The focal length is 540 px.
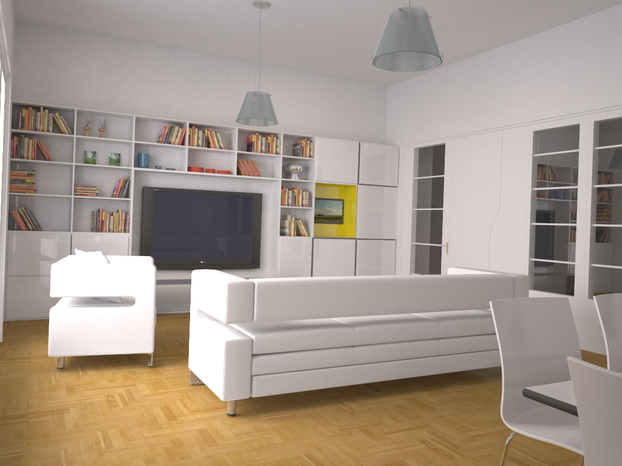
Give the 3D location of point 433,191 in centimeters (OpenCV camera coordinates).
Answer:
(207, -51, 912)

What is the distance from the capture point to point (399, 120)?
28.0 feet

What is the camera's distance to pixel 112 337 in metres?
4.24

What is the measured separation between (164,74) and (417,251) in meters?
4.57

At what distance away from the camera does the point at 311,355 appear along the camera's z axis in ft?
11.6

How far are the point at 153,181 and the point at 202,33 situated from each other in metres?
1.98

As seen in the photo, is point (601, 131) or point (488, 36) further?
point (488, 36)

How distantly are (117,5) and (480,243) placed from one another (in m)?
5.12

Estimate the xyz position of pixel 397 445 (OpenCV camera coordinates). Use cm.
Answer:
(48, 125, 299)

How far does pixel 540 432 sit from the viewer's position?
2.03 metres

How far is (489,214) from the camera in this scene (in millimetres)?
6787

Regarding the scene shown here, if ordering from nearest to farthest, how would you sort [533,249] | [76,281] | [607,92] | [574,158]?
[76,281], [607,92], [574,158], [533,249]

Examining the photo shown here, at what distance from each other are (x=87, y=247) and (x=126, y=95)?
6.68ft

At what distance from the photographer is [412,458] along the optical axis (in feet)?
9.30

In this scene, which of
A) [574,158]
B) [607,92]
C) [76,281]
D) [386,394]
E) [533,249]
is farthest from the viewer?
[533,249]

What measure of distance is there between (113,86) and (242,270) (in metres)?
2.98

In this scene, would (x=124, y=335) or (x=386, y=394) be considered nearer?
(x=386, y=394)

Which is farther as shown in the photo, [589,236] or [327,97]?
[327,97]

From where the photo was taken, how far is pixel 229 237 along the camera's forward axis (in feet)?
24.5

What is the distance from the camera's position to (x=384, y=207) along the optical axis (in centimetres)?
838

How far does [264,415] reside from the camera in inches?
133

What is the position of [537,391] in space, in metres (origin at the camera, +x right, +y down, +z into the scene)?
(0.71, 0.53, 1.68)

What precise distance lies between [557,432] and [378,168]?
256 inches
